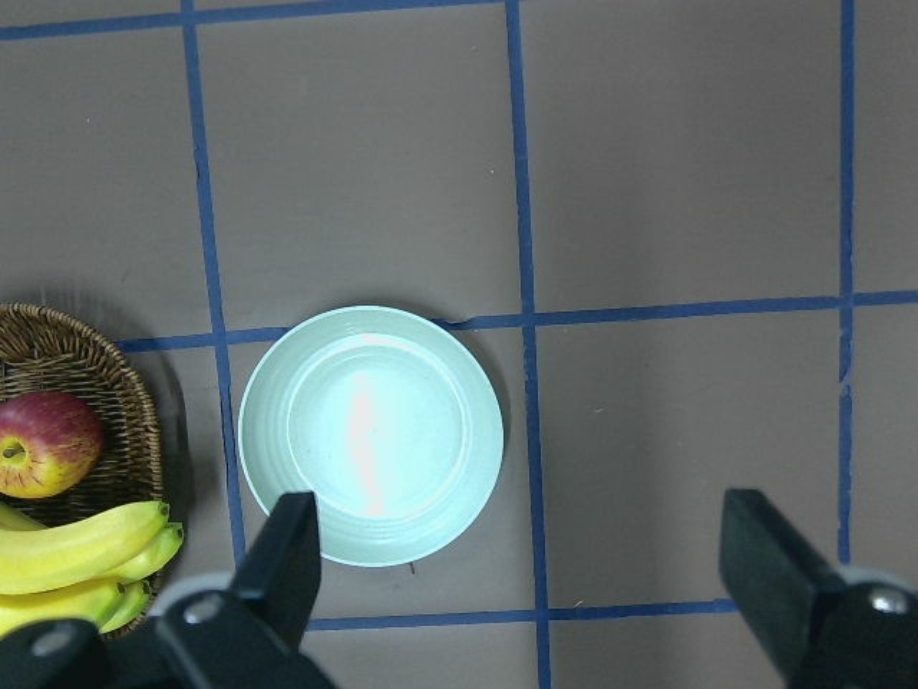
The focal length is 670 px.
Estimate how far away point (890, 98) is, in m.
0.489
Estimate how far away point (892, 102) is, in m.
0.489
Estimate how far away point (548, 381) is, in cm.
51.6
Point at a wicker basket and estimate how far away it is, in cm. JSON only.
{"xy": [49, 352], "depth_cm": 51.2}
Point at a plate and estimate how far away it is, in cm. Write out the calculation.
Pixel: (370, 412)
Opposite edges: (265, 356), (478, 512)
Size in pixels = √((478 − 265)² + (512 − 356)²) = 264 px
Actual size ≈ 19.8 cm
Distance = focal length × actual size ÷ size in pixels = 670 × 19.8 ÷ 264 = 50.2 cm
